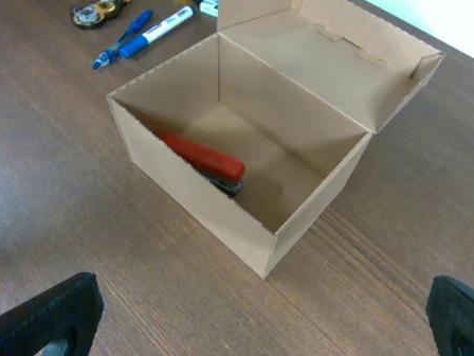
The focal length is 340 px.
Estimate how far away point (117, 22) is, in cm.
50.7
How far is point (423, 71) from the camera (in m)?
0.377
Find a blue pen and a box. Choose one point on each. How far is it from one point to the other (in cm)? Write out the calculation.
Blue pen: pixel (107, 58), depth ≈ 45.2 cm
Box: pixel (281, 92), depth ≈ 34.9 cm
Offset in the image plane ≈ 23.6 cm
Depth offset = 45.2 − 34.9 = 10.3 cm
Total distance = √(offset in the image plane² + depth offset²) = √(23.6² + 10.3²) = 25.7 cm
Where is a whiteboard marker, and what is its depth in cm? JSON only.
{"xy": [157, 32], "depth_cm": 48.4}
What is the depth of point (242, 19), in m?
0.379
